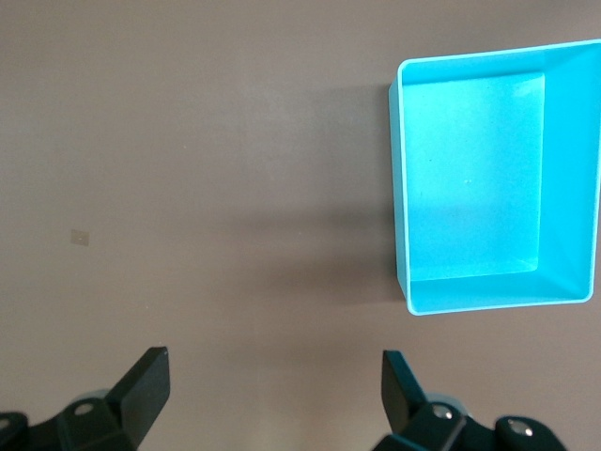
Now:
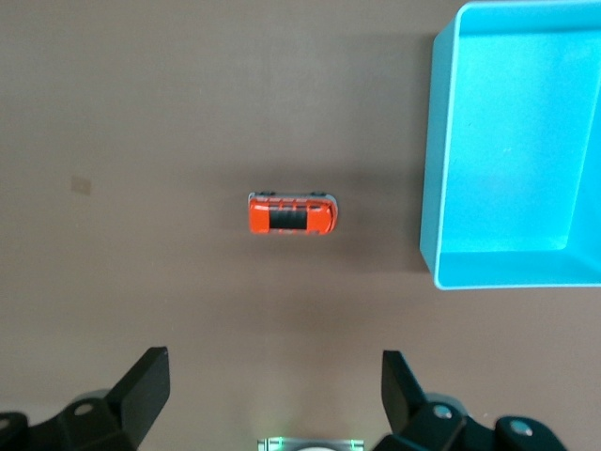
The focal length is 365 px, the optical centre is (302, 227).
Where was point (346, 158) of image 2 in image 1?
[320, 198]
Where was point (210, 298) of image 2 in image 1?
[202, 337]
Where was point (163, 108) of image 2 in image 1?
[152, 164]
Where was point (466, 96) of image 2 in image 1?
[424, 135]
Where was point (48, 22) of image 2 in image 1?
[52, 98]
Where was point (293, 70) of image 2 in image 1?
[266, 124]
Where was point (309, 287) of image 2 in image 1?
[295, 321]
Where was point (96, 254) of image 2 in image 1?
[94, 301]
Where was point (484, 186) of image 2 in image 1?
[451, 215]
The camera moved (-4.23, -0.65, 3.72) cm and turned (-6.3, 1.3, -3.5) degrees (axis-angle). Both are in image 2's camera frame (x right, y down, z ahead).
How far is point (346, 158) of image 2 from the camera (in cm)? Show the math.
Same point in image 1: (320, 198)
Lens distortion: small
Without the rotation = (320, 198) rotated by (6.3, -1.3, 3.5) degrees = (315, 158)
Shift in x = 315 - 346 = -31 px
Pixels from centre = 315 - 302 = 13 px
Depth = (focal length × move right - pixels from centre × move ahead) / shift = (365 × (-4.23) - 13 × 3.72) / (-31) = (-1543.95 - 48.36) / (-31) = -1592.31 / (-31) = 51.4 cm
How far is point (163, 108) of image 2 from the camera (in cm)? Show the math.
Same point in image 1: (152, 164)
Lens distortion: small
Without the rotation = (152, 164) rotated by (6.3, -1.3, 3.5) degrees = (144, 111)
Shift in x = 144 - 163 = -19 px
Pixels from centre = 144 - 302 = -158 px
Depth = (focal length × move right - pixels from centre × move ahead) / shift = (365 × (-4.23) - (-158) × 3.72) / (-19) = (-1543.95 - (-587.76)) / (-19) = -956.19 / (-19) = 50.3 cm
